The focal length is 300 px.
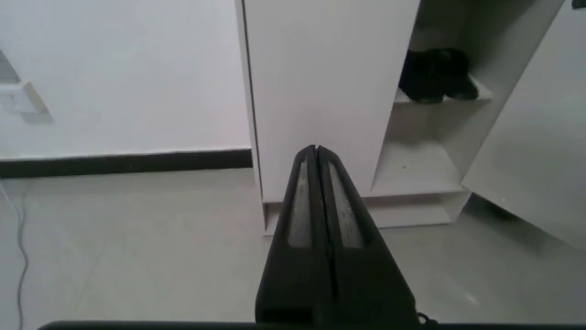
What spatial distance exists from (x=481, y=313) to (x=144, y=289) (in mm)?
817

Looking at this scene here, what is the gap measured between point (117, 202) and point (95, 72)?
382 millimetres

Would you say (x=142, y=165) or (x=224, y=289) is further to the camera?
(x=142, y=165)

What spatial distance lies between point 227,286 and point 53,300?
0.41m

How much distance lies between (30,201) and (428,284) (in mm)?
1190

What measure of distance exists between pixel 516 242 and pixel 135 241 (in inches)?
42.18

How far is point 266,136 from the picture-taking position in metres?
0.59

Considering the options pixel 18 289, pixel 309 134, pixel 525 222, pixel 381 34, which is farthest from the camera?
pixel 525 222

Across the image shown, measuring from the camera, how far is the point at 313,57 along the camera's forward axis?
0.49 m

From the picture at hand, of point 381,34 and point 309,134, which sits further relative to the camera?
point 309,134

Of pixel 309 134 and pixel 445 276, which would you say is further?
pixel 445 276

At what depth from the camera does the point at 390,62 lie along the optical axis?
52.0 centimetres

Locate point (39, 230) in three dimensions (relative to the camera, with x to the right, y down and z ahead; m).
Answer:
(-0.728, 0.177, 0.861)

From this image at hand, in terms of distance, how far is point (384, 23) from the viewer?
18.60 inches

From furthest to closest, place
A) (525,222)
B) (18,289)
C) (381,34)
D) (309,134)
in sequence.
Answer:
1. (525,222)
2. (18,289)
3. (309,134)
4. (381,34)

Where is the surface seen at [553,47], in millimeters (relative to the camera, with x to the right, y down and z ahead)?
(453, -212, 522)

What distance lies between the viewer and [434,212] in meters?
0.89

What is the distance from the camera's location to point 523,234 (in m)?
0.87

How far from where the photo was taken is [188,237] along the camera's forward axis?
836 mm

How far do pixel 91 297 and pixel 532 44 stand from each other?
3.555 feet

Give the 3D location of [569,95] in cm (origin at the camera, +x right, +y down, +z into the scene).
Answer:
(49.3, -13.1, 53.6)

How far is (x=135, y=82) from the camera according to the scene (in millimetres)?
810

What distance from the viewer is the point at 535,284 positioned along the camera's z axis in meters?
0.77
